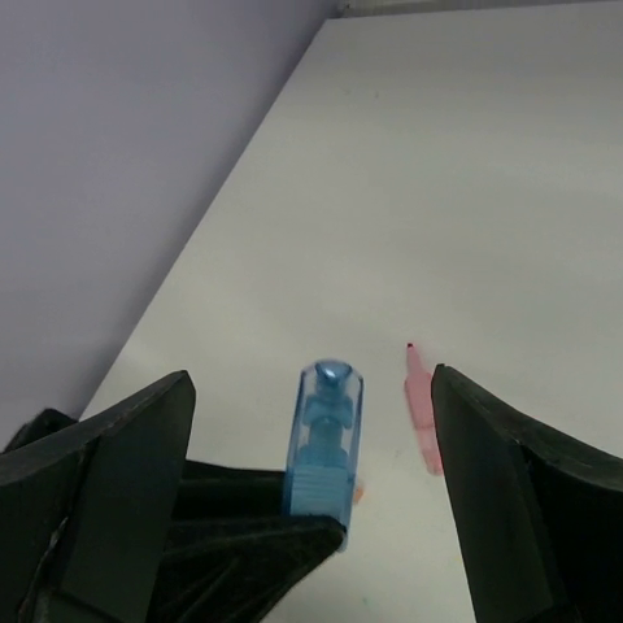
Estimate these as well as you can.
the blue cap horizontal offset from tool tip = 0.3 centimetres right.
